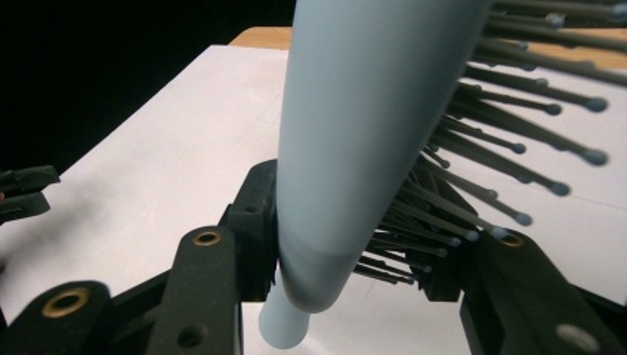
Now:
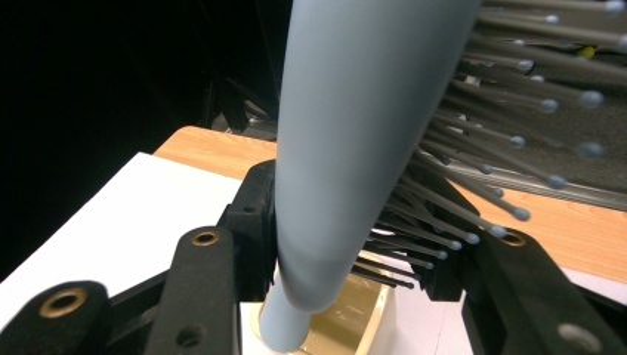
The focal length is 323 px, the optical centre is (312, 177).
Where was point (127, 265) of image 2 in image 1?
[202, 111]
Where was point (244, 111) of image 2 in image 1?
hidden
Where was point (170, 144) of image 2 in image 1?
[238, 40]
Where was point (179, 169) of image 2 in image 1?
[244, 50]
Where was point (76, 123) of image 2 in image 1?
[162, 57]
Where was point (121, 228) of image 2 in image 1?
[198, 91]
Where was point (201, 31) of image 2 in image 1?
out of view
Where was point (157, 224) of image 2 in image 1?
[225, 85]
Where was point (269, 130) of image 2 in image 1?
hidden
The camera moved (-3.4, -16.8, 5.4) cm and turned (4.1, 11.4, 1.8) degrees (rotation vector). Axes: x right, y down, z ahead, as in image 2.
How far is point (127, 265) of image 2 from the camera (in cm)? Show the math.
Same point in image 1: (202, 111)
Lens distortion: small
Corrected for the turn = (202, 111) rotated by (-4.1, -11.4, -1.8) degrees = (124, 135)
Parallax in y = 135 - 265 = -130 px
Pixels from centre = 135 - 177 = -42 px
Depth = (focal length * move down - pixels from centre * move ahead) / parallax = (323 * (-16.8) - (-42) * 5.4) / (-130) = (-5426.4 - (-226.8)) / (-130) = -5199.6 / (-130) = 40.0 cm
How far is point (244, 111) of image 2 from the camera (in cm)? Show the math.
Same point in image 1: hidden, so can't triangulate
Depth ≈ 161.6 cm
